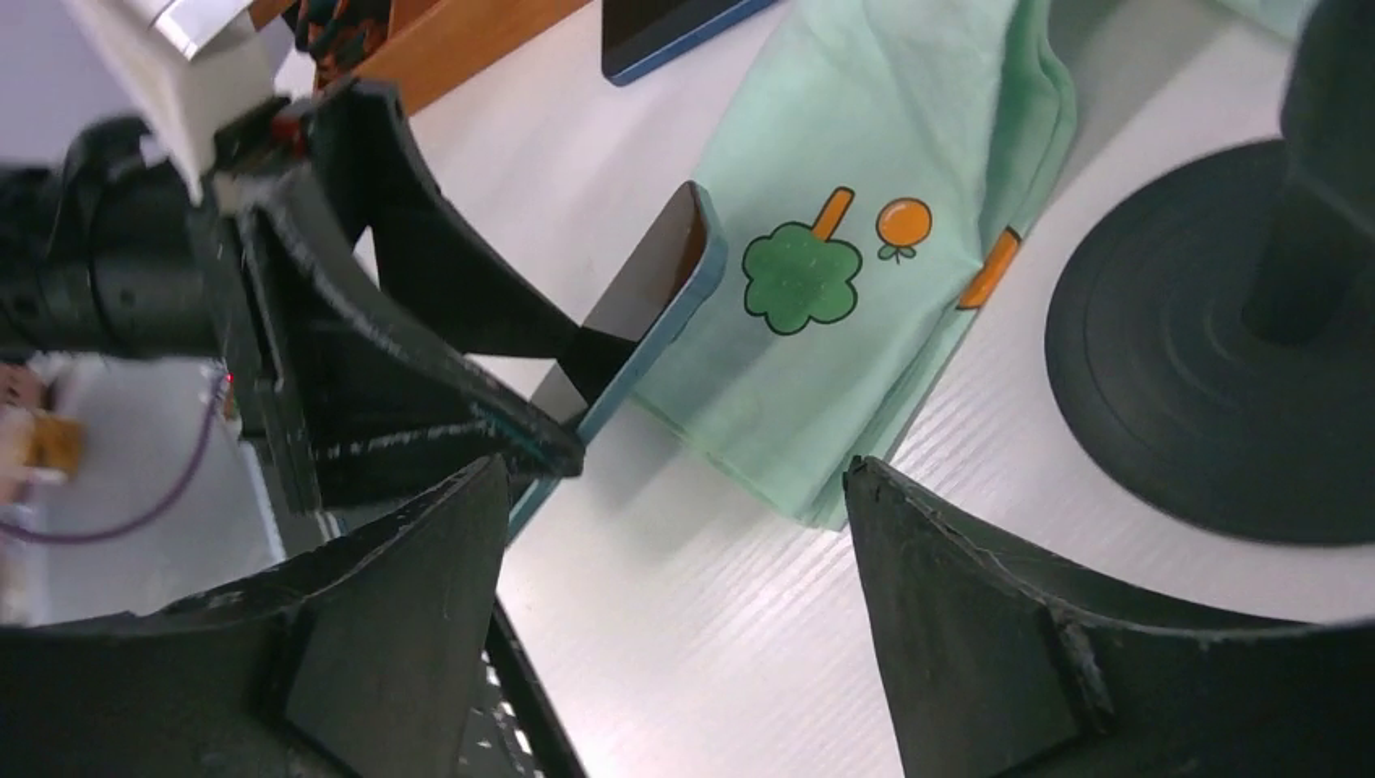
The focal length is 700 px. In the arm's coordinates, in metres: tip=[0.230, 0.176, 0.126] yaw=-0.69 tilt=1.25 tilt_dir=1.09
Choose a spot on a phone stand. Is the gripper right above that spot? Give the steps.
Phone stand: pixel (1184, 389)
Spot straight below the gripper: (863, 524)
Error right in the picture ≈ 0.099 m
Error up in the picture ≈ 0.028 m
Picture right, in the arm's axes = (cos(yaw), sin(yaw)) = (cos(-0.69), sin(-0.69)) = (0.771, -0.637)
Picture up, in the arm's axes = (-sin(yaw), cos(yaw)) = (0.637, 0.771)
Move = error right * picture right + error up * picture up = 0.099 * (0.771, -0.637) + 0.028 * (0.637, 0.771) = (0.094, -0.041) m
New position = tip + move = (0.230, 0.176) + (0.094, -0.041) = (0.324, 0.135) m
Length of the move = sqrt(0.094^2 + (-0.041)^2) = 0.103 m
Lined up (within 0.02 m)? 0.103 >= 0.02, so no
